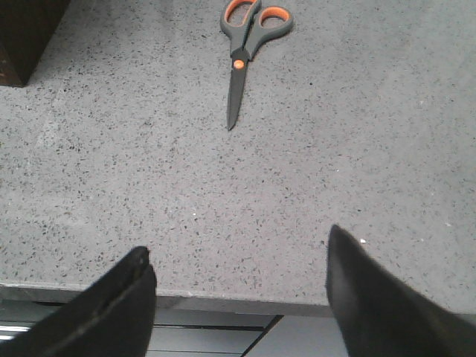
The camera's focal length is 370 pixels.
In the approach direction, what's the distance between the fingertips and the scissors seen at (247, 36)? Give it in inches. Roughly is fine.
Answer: 13
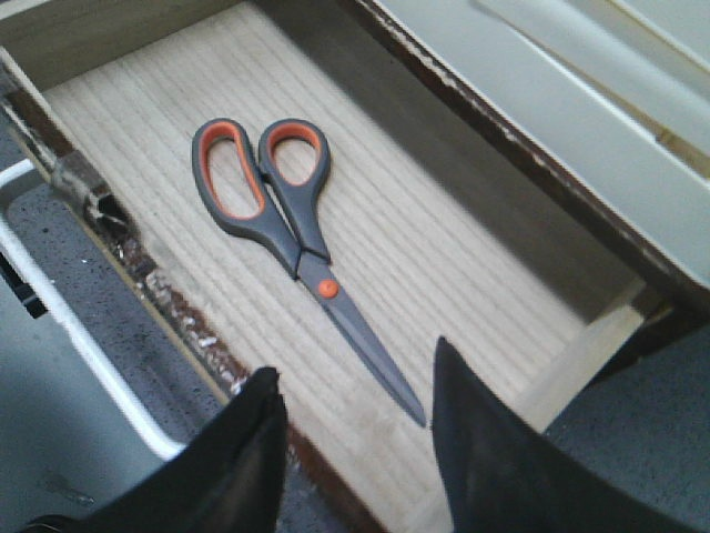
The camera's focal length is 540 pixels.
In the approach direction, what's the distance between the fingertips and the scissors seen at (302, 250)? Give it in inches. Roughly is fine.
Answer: 7
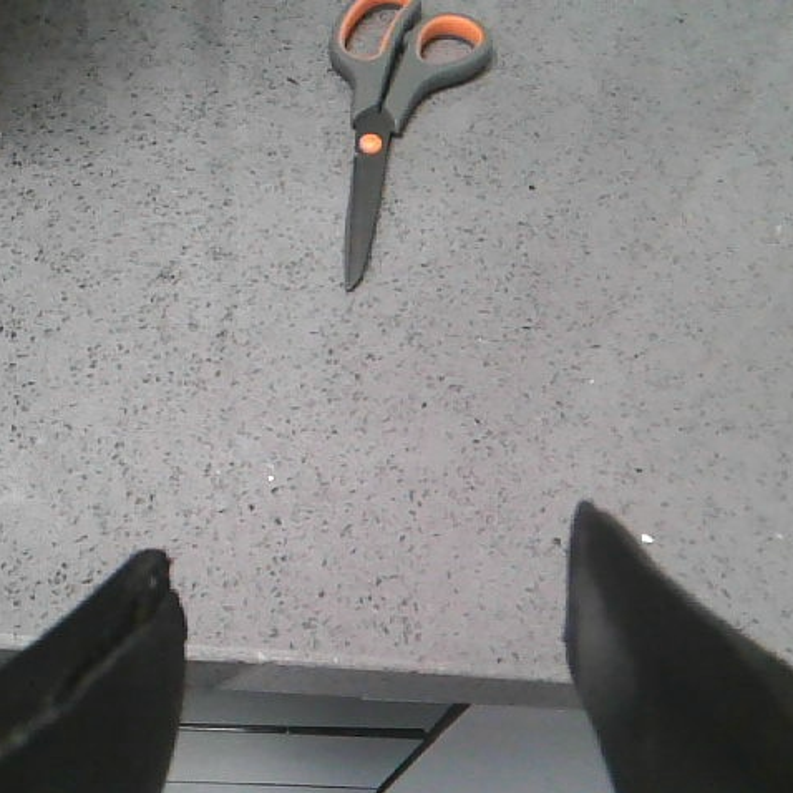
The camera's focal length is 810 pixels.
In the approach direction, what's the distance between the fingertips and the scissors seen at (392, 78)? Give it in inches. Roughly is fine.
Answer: 13
